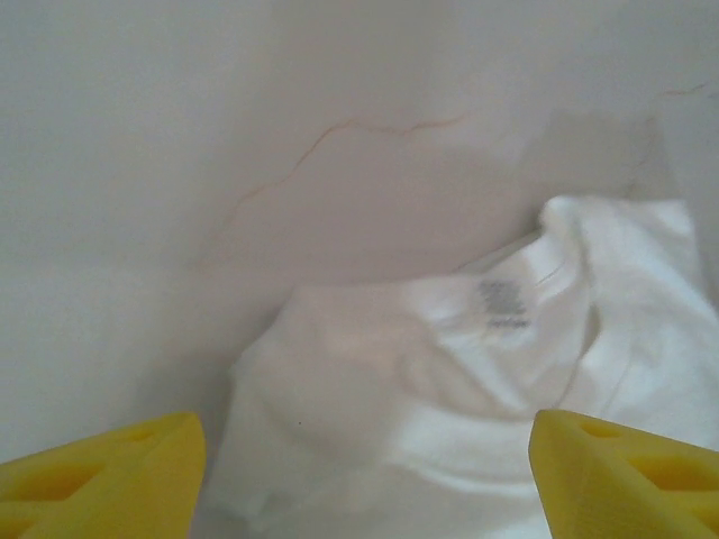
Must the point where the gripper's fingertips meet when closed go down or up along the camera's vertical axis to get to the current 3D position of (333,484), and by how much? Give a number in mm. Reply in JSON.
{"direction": "down", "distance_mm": 45}

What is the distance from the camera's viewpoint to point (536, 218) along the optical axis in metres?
0.229

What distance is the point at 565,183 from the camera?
24.3cm

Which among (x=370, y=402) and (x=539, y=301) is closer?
(x=370, y=402)

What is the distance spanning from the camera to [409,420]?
17.2cm

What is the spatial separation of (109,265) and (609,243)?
0.227 metres

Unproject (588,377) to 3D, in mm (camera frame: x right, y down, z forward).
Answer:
(109, 52, 210)

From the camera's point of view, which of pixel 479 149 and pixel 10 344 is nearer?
pixel 10 344

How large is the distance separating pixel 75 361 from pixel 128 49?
0.123 metres

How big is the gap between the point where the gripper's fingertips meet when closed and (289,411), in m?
0.077

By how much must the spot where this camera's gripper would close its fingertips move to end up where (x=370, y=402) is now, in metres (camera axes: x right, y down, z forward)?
(0.002, 0.017, 0.076)

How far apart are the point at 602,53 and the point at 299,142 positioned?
0.219 m

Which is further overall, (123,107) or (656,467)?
(123,107)

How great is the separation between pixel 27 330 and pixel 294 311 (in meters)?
0.089

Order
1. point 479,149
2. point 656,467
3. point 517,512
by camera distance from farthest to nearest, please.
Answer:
1. point 479,149
2. point 517,512
3. point 656,467

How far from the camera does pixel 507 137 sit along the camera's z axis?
0.235 metres

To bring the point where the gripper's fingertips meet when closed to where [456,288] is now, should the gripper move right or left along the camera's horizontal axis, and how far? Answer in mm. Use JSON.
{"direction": "right", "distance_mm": 40}

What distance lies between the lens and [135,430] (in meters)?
0.083

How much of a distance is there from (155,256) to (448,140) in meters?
0.146

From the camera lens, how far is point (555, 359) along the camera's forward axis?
0.202m

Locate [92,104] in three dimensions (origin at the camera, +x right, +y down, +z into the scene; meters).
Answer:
(-0.102, -0.062, 0.166)

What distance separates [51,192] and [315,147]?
0.102 metres

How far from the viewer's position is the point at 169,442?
0.079m

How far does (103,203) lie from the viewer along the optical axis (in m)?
0.160

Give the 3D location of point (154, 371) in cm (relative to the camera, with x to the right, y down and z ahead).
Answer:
(-7.2, 3.6, 15.3)

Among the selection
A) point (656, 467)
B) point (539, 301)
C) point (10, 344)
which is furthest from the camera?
point (539, 301)

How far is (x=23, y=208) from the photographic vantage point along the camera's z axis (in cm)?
15.1
